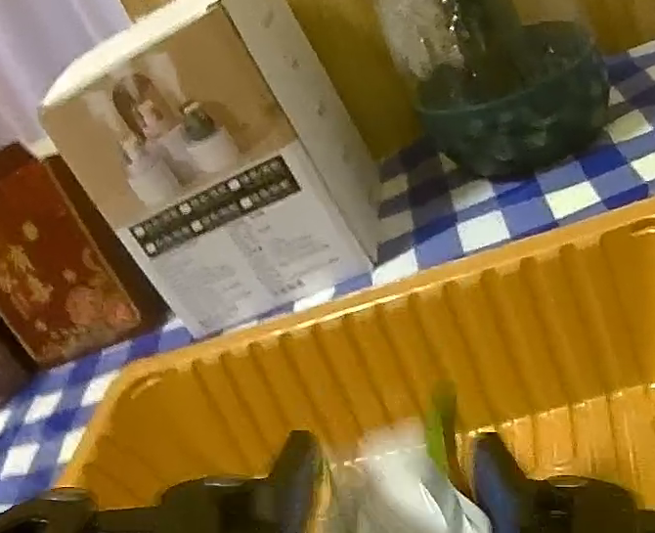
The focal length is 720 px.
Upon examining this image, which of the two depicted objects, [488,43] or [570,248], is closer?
[570,248]

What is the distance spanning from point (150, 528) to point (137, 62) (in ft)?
1.090

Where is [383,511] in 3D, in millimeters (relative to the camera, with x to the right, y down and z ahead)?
(10, 45, 130)

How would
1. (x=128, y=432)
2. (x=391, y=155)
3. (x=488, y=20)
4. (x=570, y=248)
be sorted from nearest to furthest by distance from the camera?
(x=570, y=248)
(x=128, y=432)
(x=488, y=20)
(x=391, y=155)

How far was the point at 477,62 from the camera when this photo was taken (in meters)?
0.397

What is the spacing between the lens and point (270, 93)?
15.08 inches

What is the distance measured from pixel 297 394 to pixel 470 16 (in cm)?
22.7

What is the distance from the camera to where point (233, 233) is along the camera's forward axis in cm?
43.1

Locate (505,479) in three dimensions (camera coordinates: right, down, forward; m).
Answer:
(0.026, 0.032, 0.103)

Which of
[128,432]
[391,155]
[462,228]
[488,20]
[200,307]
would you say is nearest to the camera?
[128,432]

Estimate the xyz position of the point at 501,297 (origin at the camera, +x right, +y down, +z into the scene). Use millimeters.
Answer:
(65, 12, 268)

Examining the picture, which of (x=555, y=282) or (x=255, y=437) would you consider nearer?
(x=555, y=282)

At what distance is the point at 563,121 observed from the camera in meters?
0.415

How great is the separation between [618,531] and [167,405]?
0.279 metres

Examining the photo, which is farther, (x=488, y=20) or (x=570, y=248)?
(x=488, y=20)

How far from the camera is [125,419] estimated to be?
322 mm

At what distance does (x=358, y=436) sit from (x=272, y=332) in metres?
0.058

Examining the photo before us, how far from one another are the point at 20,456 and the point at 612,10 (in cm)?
53.2

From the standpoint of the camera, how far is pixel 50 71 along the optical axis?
1378mm

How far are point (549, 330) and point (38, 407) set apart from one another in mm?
380

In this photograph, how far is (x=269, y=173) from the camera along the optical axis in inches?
16.04

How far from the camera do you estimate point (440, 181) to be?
0.488 meters

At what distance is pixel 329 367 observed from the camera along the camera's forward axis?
0.983 feet
